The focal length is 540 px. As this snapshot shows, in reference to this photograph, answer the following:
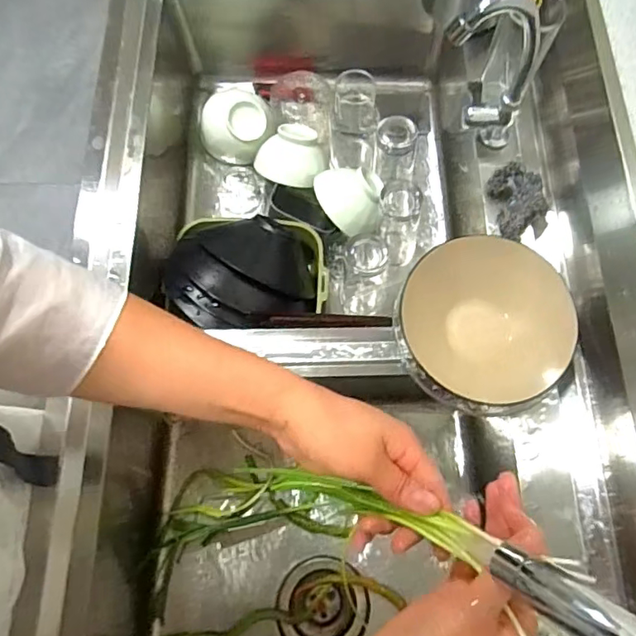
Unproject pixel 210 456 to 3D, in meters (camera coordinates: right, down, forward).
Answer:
(-0.138, 0.179, 0.726)

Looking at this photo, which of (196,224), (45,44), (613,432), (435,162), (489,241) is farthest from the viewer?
(45,44)

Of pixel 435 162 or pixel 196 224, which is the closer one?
pixel 196 224

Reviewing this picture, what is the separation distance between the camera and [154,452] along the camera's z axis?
728 millimetres

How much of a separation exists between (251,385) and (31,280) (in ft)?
0.477

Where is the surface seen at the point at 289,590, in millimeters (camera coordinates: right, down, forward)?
(-32, 336, 687)

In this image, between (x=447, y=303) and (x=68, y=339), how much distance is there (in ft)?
1.206

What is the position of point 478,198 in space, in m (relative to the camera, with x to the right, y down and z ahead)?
(0.249, -0.186, 0.804)

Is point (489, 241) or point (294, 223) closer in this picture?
point (489, 241)

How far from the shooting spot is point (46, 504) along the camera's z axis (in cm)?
54.9

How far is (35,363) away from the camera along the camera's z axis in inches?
13.42

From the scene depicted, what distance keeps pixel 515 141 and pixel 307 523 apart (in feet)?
1.773

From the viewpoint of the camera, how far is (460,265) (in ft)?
1.800

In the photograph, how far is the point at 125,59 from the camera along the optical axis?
0.680m

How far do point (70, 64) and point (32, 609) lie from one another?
1.469 m

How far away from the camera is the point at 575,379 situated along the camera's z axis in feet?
1.770

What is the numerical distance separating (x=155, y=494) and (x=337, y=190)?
46.0 centimetres

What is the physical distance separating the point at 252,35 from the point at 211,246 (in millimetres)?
458

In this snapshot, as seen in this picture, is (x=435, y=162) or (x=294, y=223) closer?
(x=294, y=223)

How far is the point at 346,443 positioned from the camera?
34.4cm

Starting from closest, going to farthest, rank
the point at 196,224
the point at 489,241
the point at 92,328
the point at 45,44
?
the point at 92,328 → the point at 489,241 → the point at 196,224 → the point at 45,44

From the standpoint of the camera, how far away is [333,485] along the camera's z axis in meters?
0.384

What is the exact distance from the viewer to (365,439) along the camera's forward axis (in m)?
0.345
